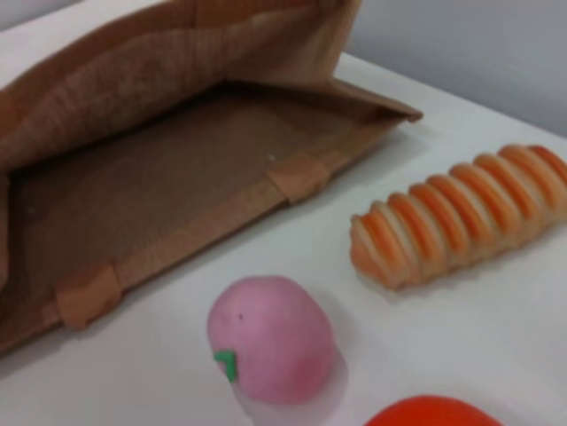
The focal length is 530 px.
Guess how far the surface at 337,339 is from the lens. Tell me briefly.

That's 11.7 inches.

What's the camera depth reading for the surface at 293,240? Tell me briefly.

Its depth is about 14.0 inches.

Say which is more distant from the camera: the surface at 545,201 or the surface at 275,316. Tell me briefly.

I think the surface at 545,201.

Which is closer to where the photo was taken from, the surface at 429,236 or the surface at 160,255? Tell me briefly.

The surface at 429,236 is closer.

